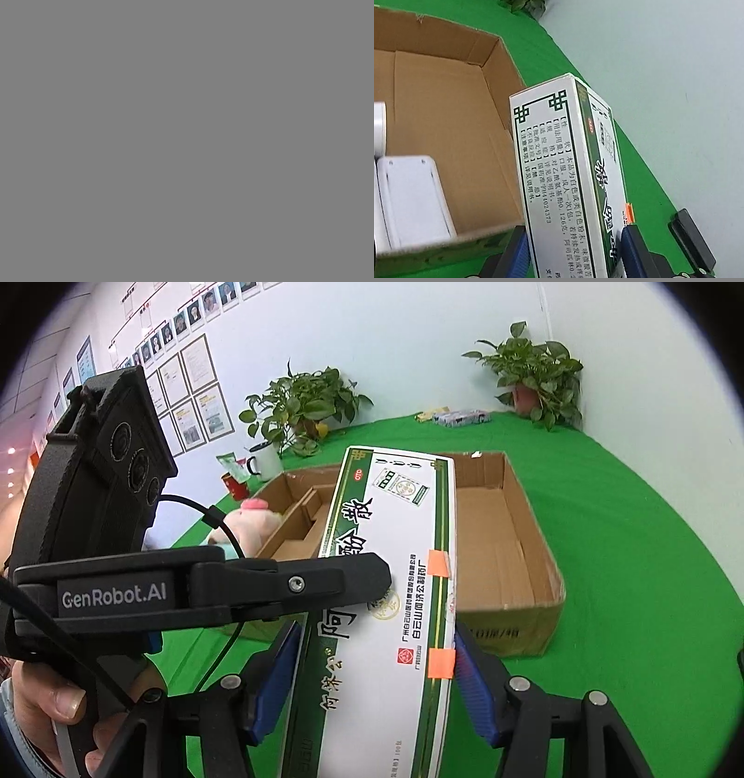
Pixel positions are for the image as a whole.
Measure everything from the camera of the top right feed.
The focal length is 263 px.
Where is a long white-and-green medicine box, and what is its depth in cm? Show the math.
Pixel: (560, 166)
Opposite edges: (530, 258), (620, 244)
Size in the image = sqrt((620 - 530)^2 + (258 - 244)^2) = 91 px
Physical size ≈ 4.1 cm
Depth = focal length * physical size / size in the image = 263 * 4.1 / 91 = 11.8 cm
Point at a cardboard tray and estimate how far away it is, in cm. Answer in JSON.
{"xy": [440, 38], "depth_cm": 35.7}
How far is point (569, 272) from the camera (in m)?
0.11
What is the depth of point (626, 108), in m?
0.73
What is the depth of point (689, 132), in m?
0.61
